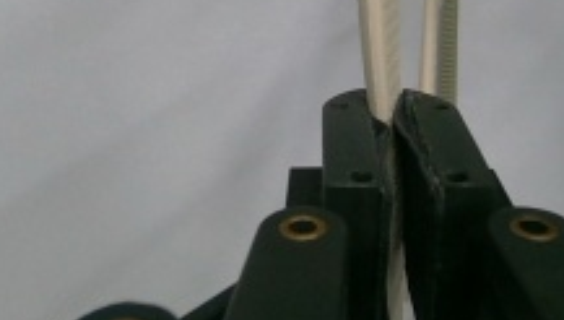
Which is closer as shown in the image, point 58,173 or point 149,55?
point 58,173

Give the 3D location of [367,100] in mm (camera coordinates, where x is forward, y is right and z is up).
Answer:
(102, 16, 11)

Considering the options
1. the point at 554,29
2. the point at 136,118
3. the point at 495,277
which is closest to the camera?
the point at 495,277

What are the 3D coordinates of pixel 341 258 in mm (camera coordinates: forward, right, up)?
(67, 7, -11)

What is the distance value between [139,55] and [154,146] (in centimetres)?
3.5

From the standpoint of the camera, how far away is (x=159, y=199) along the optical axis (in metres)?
0.17

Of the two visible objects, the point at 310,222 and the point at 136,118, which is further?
the point at 136,118

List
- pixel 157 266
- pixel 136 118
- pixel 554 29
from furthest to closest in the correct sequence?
pixel 554 29 → pixel 136 118 → pixel 157 266

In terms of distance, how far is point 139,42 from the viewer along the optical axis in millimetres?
193

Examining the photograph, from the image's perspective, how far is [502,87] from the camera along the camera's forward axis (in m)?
0.22

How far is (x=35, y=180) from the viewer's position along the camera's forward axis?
0.538 ft

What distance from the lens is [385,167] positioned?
88 millimetres

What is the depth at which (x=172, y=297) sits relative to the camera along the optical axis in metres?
0.15

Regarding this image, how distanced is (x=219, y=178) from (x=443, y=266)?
105 mm

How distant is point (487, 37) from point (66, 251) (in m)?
0.18

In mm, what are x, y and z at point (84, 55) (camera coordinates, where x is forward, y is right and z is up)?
(186, -64, 34)

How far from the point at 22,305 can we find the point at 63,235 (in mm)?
20

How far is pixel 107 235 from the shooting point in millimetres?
160

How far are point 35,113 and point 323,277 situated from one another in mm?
138

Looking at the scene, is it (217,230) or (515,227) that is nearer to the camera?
(515,227)

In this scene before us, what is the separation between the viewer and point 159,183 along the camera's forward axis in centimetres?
17.0

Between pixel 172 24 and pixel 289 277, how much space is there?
0.15 metres

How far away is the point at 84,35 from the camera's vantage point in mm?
191
